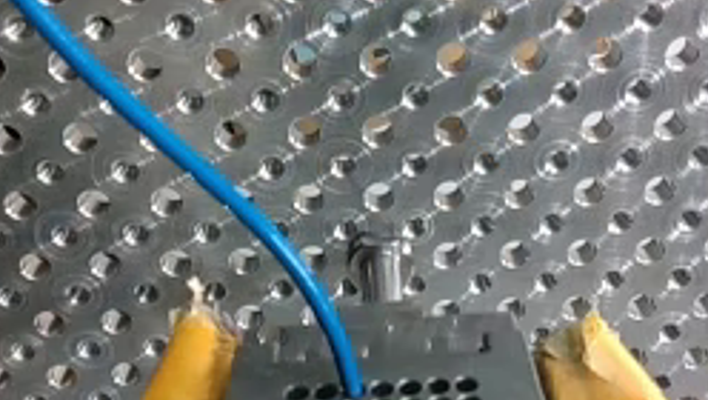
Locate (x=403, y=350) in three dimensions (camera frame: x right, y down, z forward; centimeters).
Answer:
(0.8, 2.3, 12.8)

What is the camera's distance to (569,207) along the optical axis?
0.806ft

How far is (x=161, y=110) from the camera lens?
23.2 cm

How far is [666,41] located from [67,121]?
0.524 feet

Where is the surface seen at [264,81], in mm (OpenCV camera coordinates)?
(-24, -31, 228)

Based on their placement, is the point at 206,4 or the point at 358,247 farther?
the point at 358,247

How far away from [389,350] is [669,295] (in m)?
0.160

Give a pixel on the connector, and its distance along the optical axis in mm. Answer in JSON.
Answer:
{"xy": [389, 355], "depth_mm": 127}

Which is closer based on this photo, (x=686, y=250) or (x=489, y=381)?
(x=489, y=381)

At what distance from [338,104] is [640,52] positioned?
8.1 centimetres

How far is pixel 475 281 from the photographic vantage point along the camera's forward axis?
0.260m

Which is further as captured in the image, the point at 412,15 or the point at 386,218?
the point at 386,218

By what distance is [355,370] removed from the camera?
0.397 feet

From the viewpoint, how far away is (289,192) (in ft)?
0.799

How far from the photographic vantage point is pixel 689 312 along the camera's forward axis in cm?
26.3

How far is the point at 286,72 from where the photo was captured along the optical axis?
227 millimetres

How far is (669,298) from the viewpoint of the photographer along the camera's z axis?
0.853 ft

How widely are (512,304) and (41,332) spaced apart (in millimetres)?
144
